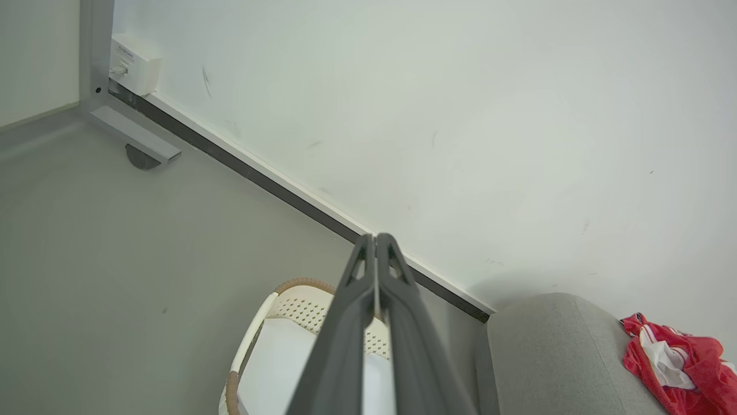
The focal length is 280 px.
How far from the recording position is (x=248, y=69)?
1.915 ft

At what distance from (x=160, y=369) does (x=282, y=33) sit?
2.012ft

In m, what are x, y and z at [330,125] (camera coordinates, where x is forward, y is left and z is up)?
(0.628, 0.085, 0.212)

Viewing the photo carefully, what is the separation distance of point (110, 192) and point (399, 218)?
620 mm

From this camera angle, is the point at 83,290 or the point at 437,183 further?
the point at 437,183

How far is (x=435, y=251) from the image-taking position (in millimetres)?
799

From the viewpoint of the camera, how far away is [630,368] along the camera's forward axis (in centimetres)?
49.6

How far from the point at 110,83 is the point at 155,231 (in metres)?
0.373

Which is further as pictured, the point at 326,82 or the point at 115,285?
the point at 326,82

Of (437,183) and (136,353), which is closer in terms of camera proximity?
(136,353)

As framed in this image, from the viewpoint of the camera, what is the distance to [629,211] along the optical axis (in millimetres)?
632

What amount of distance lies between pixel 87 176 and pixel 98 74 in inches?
7.44

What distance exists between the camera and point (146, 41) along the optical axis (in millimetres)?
578

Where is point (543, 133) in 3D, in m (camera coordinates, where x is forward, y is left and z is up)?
(0.568, -0.357, 0.177)

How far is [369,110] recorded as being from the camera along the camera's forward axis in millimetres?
597

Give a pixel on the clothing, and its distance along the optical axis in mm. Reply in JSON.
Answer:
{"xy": [674, 361], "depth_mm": 473}

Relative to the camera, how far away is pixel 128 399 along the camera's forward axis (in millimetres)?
362

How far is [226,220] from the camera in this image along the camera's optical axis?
0.630 m
